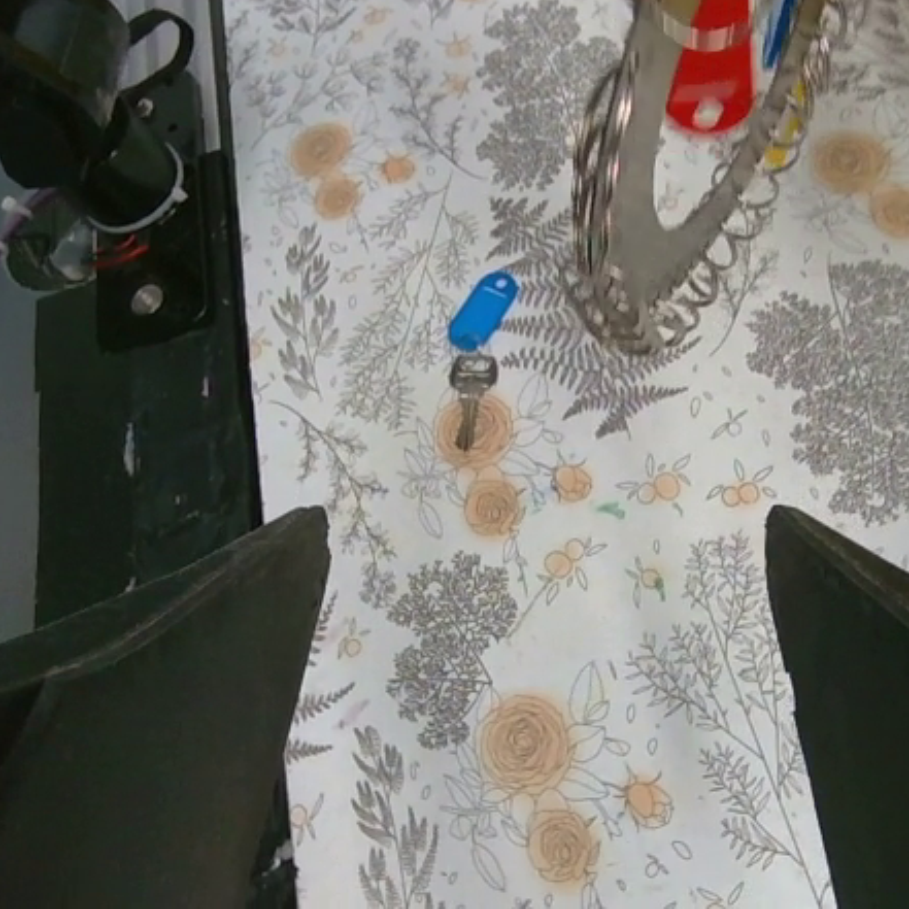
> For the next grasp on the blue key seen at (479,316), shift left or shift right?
left
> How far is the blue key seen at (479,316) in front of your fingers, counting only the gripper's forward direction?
22.9cm
